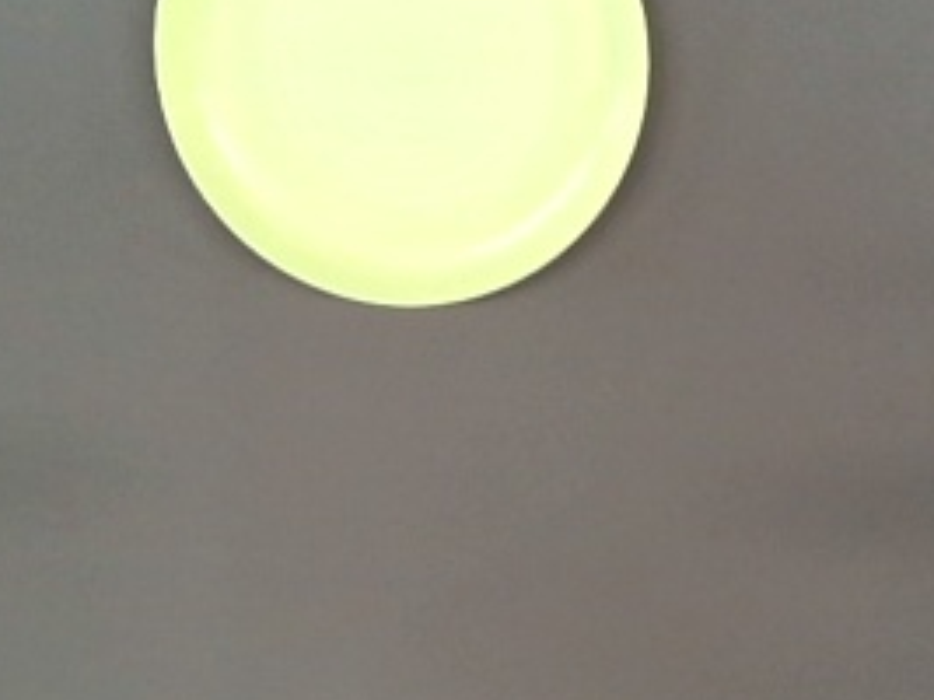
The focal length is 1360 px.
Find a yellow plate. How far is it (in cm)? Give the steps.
Pixel: (400, 12)
Endpoints: (155, 52), (645, 52)
Apparent size = 645 − 155 = 490 px
True size ≈ 18.4 cm
Depth = focal length × true size ÷ apparent size = 1360 × 18.4 ÷ 490 = 51.1 cm
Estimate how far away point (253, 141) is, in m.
0.527
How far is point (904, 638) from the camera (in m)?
0.611
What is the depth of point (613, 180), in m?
0.525
